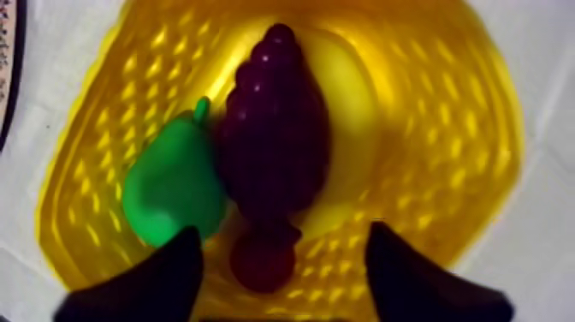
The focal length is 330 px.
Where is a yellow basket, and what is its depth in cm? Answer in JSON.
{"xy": [445, 128], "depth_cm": 17.8}
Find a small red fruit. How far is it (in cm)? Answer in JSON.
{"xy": [261, 262], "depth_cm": 20.2}
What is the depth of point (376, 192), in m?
0.207
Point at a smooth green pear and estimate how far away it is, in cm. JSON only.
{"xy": [171, 184], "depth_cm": 16.6}
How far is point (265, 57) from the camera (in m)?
0.171
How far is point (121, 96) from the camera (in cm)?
13.5
